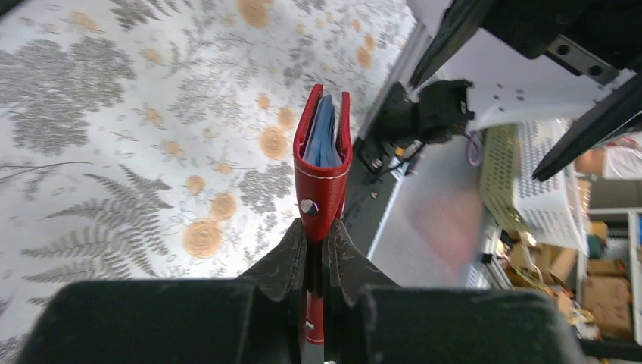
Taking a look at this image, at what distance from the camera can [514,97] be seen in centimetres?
44.3

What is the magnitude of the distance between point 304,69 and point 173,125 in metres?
0.21

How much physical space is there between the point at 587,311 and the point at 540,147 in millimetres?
3390

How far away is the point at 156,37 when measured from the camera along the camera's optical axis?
0.33 metres

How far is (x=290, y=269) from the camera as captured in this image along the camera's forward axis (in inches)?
3.36

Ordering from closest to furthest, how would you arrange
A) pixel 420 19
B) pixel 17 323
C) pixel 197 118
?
pixel 17 323 → pixel 197 118 → pixel 420 19

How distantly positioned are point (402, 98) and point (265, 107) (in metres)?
0.31

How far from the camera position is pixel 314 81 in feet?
1.57

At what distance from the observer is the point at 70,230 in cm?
26.7

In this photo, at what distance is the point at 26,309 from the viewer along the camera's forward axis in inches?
9.64

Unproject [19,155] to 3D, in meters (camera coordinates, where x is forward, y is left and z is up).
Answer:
(0.250, 0.235, 0.023)

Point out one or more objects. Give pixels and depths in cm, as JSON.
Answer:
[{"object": "red holder", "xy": [322, 177], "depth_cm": 10.3}]

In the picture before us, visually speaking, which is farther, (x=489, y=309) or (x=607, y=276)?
(x=607, y=276)

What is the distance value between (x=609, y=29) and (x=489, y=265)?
757 millimetres

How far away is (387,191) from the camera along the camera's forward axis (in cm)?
56.7

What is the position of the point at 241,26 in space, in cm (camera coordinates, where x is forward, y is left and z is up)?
(40.0, 10.1, 19.6)

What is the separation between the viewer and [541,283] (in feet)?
10.05

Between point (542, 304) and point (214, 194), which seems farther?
point (214, 194)
